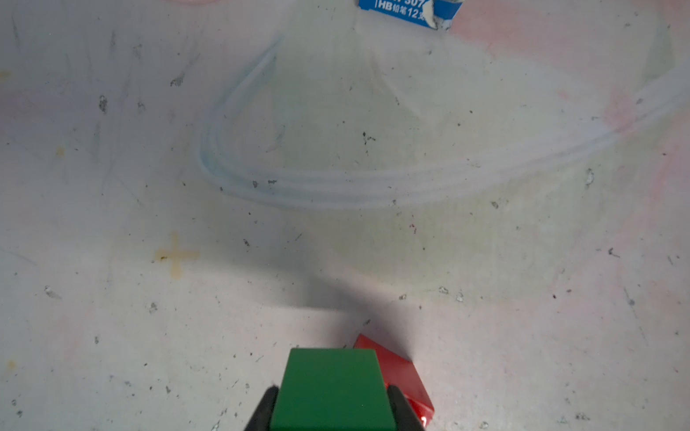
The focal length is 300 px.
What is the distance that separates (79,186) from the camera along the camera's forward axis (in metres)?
0.16

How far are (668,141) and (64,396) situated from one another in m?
0.34

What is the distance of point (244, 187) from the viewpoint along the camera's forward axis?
0.510 ft

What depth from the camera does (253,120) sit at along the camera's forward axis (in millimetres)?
155

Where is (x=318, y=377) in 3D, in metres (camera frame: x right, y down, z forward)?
(-0.008, 0.044, 0.086)

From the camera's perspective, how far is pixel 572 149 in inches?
6.06

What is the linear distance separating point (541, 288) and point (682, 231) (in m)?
0.07

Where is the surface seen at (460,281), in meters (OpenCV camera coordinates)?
(0.059, 0.032, 0.155)

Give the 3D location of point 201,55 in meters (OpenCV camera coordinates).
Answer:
(-0.076, -0.079, 0.155)

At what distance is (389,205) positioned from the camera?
0.508 ft

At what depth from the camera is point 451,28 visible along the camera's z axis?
0.15 metres

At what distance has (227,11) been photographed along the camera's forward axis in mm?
154

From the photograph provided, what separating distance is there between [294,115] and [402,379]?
13.2cm

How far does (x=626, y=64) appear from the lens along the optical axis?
6.04 inches

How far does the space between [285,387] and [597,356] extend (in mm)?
164

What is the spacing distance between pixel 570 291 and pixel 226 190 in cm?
18.4

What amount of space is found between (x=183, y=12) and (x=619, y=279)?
10.16 inches

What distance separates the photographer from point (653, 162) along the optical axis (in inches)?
6.05
